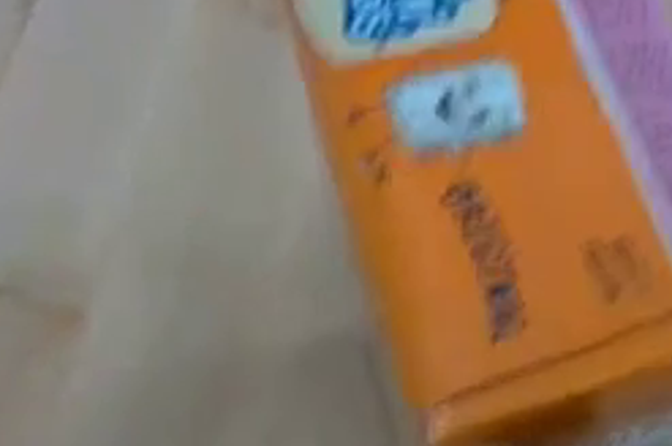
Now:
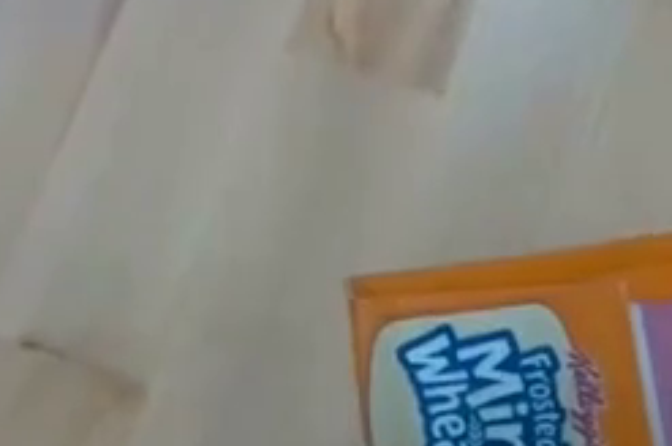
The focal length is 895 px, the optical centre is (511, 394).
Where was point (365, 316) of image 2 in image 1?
out of view
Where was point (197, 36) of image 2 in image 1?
[111, 11]
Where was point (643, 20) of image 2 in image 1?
out of view
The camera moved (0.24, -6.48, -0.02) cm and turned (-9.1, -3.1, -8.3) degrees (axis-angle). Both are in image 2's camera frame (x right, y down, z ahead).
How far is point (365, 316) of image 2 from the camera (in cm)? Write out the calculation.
Match in image 1: out of view, so can't triangulate
Depth ≈ 9.5 cm
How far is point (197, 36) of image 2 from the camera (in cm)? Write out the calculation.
Match in image 1: (111, 11)
Lens distortion: small
Corrected for the turn = (111, 11) rotated by (9.1, 3.1, 8.3) degrees = (208, -216)
Parallax in y = -216 - 36 = -252 px
Pixels from centre = -216 - 394 = -610 px
Depth = (focal length * move down - pixels from centre * move ahead) / parallax = (895 * (-6.48) - (-610) * (-0.02)) / (-252) = (-5799.6 - 12.2) / (-252) = -5811.8 / (-252) = 23.1 cm
